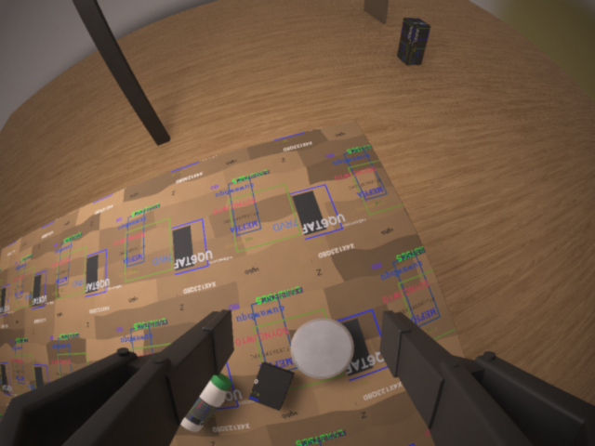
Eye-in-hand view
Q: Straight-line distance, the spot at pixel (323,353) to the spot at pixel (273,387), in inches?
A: Approximately 3.3in
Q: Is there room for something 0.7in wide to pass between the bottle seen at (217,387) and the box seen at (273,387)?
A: Yep
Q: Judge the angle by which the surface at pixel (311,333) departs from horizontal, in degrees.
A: Approximately 0 deg
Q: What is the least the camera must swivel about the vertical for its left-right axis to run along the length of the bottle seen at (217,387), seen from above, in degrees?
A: Approximately 54 deg
